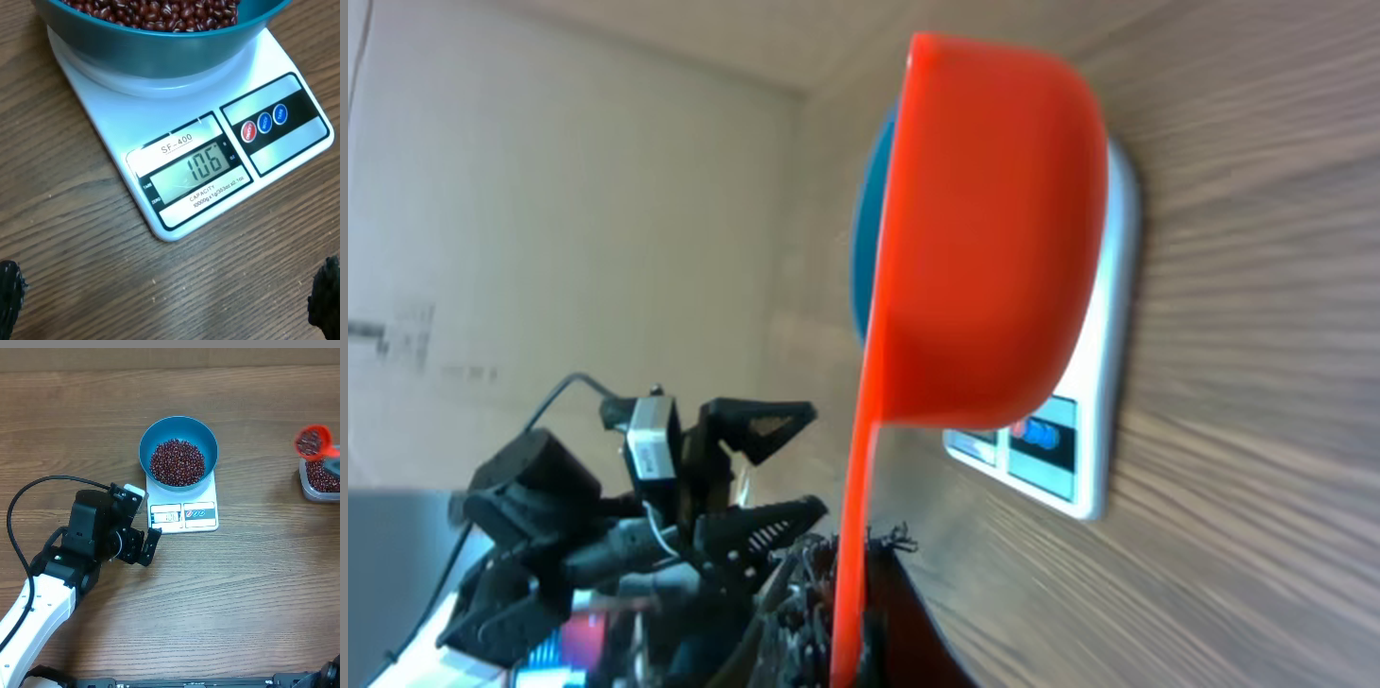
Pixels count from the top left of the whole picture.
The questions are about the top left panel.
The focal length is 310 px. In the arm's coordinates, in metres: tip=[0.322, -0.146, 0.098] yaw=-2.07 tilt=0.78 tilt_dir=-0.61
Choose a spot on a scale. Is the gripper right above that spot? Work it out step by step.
Scale: at (194, 169)
Where the gripper would land: (153, 275)
Offset right in the picture ~ 0.024 m
Offset up in the picture ~ 0.067 m
Picture right, in the arm's axes = (cos(yaw), sin(yaw)) = (cos(-2.07), sin(-2.07)) = (-0.479, -0.878)
Picture up, in the arm's axes = (-sin(yaw), cos(yaw)) = (0.878, -0.479)
Move = offset right * picture right + offset up * picture up = 0.024 * (-0.479, -0.878) + 0.067 * (0.878, -0.479) = (0.047, -0.053) m
Target = tip + move = (0.322, -0.146) + (0.047, -0.053) = (0.369, -0.199) m
Length of the move = sqrt(0.047**2 + (-0.053)**2) = 0.071 m
Lined up (within 0.02 m)? 0.071 >= 0.02, so no
